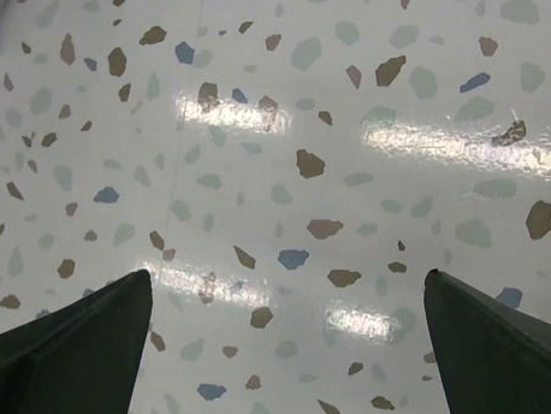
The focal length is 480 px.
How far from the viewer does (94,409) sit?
10.5 centimetres

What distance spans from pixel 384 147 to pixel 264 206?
0.079 meters

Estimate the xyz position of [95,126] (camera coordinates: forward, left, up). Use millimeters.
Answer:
(323, 121, 53)

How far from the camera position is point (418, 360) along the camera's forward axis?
0.260 m

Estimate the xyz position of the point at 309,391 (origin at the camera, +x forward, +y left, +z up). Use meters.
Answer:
(0.279, -0.021, -0.111)

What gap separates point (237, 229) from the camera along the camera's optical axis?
293mm

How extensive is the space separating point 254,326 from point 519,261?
15.6cm

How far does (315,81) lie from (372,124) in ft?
0.138

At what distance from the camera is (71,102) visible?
0.329 metres

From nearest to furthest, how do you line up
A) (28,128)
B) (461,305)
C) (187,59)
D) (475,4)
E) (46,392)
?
(46,392)
(461,305)
(475,4)
(187,59)
(28,128)

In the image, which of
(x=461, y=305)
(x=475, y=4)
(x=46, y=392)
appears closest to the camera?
(x=46, y=392)

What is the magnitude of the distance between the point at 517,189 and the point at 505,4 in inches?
3.84

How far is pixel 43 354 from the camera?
8.5cm

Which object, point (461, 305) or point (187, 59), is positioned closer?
point (461, 305)

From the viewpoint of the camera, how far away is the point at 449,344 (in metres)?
0.123

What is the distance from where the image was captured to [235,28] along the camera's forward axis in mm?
293

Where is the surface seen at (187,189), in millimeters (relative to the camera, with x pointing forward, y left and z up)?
(303, 56, 11)

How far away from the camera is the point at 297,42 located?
0.281 meters

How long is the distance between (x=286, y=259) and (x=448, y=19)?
0.161 meters

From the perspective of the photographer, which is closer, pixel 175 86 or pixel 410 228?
pixel 410 228

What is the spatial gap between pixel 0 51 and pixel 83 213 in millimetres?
135

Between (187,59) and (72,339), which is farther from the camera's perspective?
(187,59)

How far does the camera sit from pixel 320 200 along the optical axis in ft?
0.909
